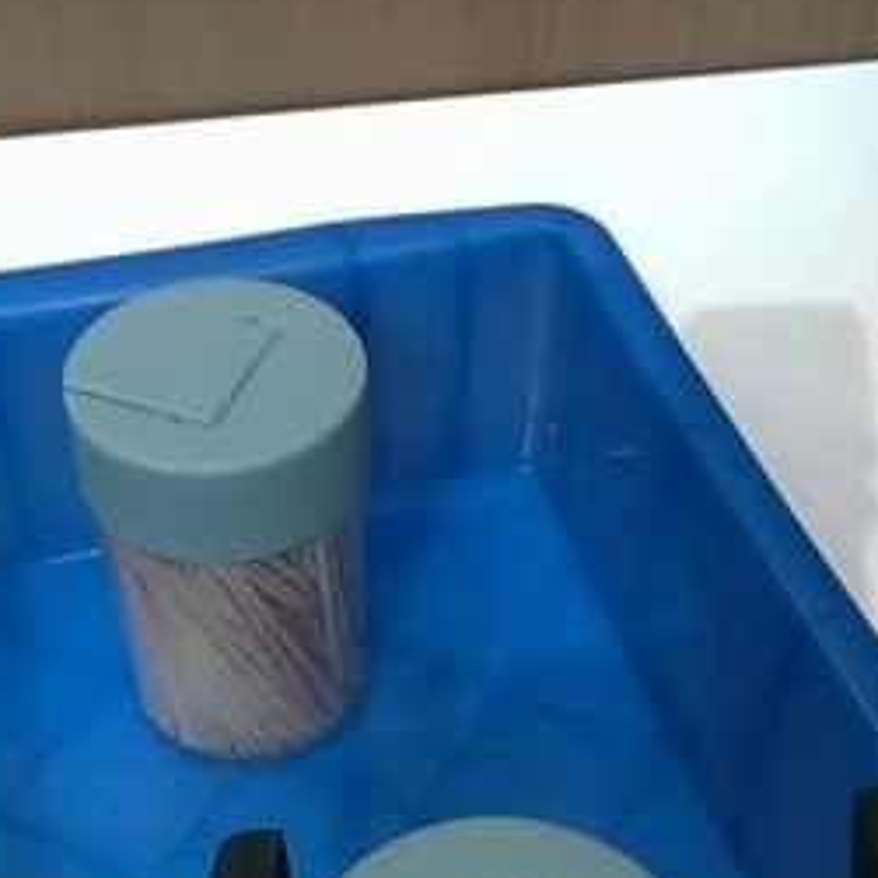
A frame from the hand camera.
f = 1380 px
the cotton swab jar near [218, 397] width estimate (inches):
1.6
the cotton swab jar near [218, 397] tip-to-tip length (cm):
8.6
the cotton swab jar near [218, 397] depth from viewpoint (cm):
21.3
